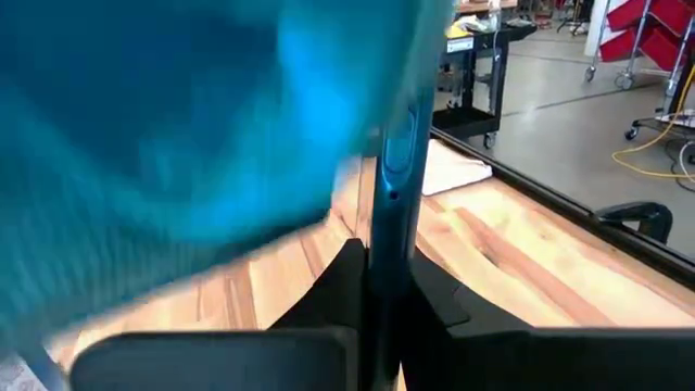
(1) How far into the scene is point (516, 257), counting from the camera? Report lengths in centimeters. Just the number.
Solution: 41.8
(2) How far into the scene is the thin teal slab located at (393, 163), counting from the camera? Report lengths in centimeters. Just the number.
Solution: 7.2
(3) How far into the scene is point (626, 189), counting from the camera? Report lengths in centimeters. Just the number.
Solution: 209.3
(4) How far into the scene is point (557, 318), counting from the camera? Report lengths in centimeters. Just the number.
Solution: 33.5
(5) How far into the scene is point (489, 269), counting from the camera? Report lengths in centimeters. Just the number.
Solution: 40.4
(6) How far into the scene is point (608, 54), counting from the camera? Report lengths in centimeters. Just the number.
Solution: 363.4
